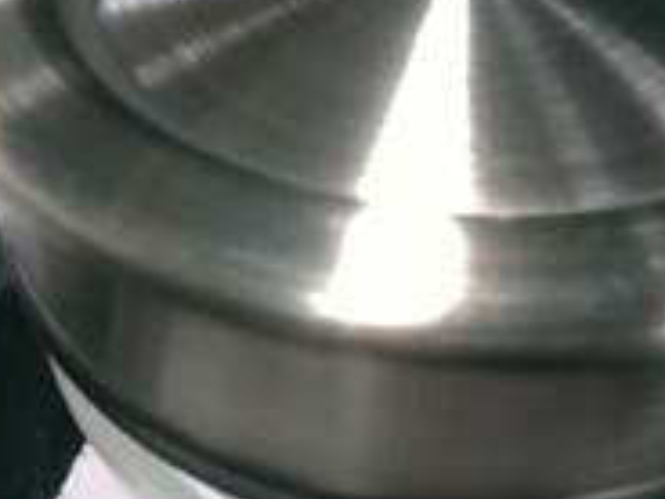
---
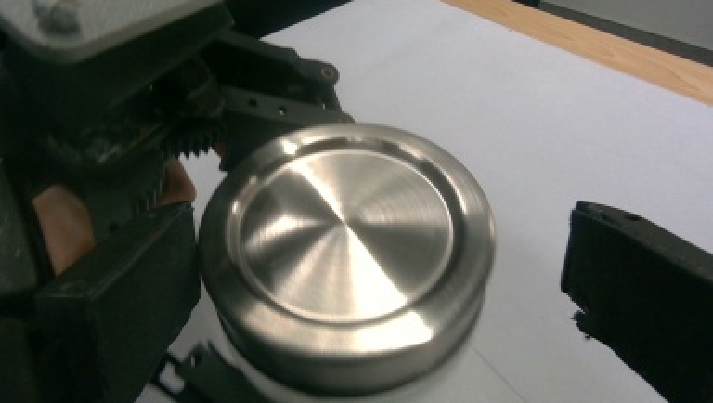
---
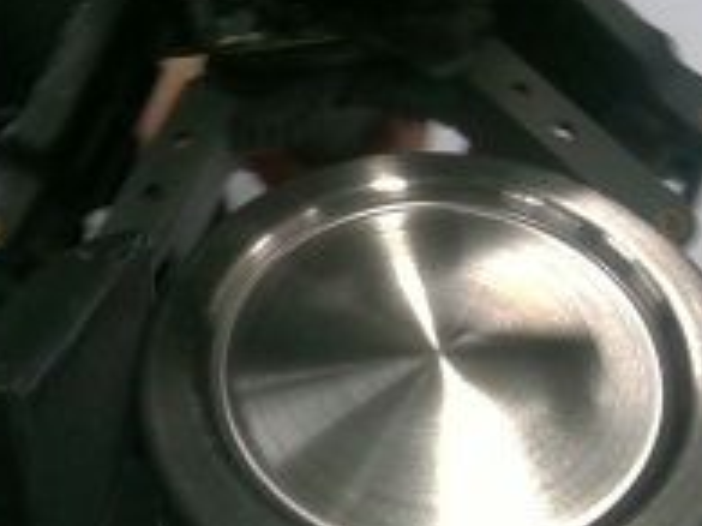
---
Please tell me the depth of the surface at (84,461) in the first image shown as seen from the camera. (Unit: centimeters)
19.6 cm
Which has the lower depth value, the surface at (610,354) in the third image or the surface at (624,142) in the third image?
The surface at (610,354) in the third image
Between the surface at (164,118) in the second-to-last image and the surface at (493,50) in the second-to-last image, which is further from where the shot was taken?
The surface at (493,50) in the second-to-last image
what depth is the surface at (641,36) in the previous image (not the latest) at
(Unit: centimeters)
141.5 cm
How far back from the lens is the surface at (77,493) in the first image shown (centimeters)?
19.2 cm
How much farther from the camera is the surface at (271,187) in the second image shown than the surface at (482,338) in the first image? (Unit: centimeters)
6.4 cm
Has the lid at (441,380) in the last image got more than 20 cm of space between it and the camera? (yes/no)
No
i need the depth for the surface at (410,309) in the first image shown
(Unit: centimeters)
4.4 cm
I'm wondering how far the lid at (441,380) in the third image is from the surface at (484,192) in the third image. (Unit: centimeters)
2.6 cm
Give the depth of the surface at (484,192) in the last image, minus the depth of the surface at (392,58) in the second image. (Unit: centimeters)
-34.0 cm
